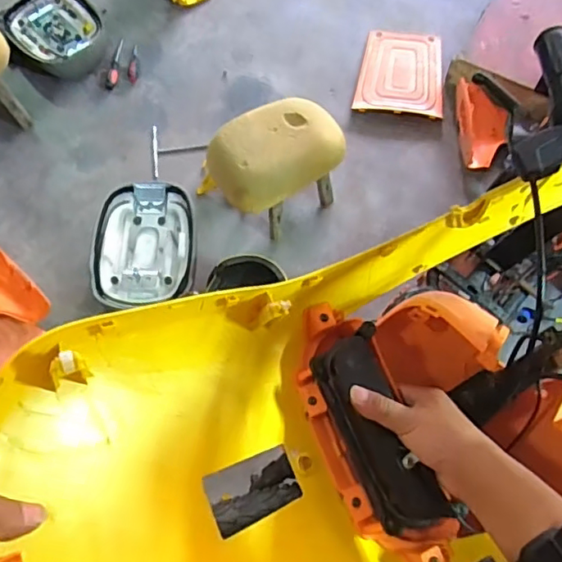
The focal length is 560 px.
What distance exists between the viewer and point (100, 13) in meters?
1.89

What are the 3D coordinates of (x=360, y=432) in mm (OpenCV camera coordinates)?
(76, 145, 538)

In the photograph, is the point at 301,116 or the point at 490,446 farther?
the point at 301,116

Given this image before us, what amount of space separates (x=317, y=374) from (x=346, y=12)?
5.503 ft

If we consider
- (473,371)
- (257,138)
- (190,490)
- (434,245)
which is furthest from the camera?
(257,138)

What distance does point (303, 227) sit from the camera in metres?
1.62

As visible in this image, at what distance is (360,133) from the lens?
1.76 metres

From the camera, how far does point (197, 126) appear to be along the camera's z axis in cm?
175.8

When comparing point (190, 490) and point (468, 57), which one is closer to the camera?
point (190, 490)

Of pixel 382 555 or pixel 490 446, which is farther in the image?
pixel 382 555

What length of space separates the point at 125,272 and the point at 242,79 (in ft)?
2.58

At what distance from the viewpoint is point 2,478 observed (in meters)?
0.33

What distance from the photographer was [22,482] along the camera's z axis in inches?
13.55

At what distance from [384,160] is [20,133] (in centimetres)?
115.6

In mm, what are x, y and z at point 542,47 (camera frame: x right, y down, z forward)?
(279, -248, 601)

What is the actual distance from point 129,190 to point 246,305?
1141mm

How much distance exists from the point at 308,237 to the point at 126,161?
23.92 inches

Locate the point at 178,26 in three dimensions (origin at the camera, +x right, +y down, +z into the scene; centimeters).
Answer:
(-35.3, -87.3, 193.7)

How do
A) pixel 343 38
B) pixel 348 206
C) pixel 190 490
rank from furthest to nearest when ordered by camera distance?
pixel 343 38, pixel 348 206, pixel 190 490

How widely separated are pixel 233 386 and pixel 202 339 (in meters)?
0.06

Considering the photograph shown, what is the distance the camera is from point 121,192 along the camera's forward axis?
1.56 meters

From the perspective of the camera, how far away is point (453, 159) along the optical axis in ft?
5.53

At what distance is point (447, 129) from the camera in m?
1.71
